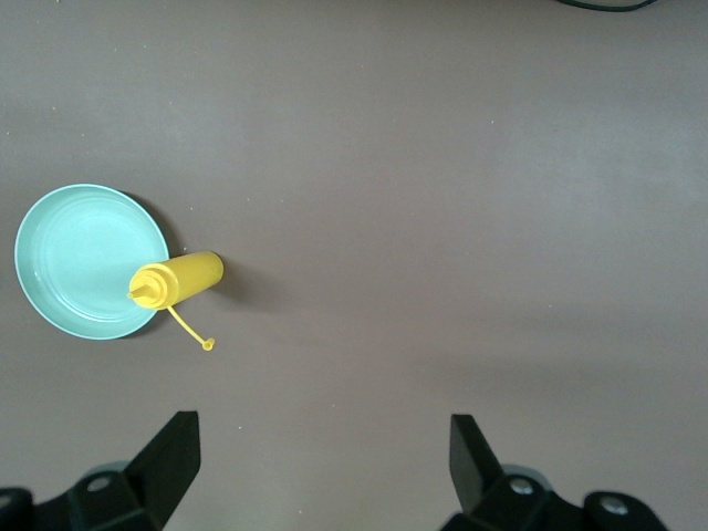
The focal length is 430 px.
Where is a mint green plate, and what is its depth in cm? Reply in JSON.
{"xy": [86, 237], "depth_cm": 54.9}
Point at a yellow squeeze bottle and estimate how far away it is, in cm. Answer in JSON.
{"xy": [160, 284], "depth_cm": 39.9}
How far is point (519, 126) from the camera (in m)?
0.515
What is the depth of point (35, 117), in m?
0.534
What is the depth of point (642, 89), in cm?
50.4
